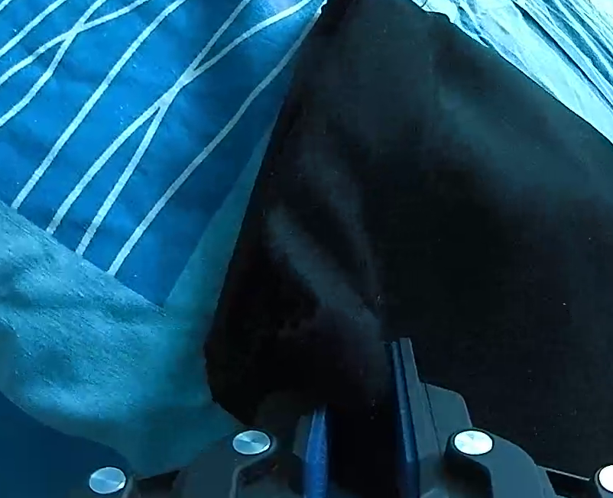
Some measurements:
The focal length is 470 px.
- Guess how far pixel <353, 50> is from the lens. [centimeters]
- ~13.0 cm
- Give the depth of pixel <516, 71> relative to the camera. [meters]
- ~0.170 m
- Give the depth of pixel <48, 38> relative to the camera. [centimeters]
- ~11.5 cm
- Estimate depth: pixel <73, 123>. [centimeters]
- ~11.5 cm
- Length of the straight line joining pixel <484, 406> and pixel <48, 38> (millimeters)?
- ~170 mm
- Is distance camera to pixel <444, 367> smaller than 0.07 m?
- No
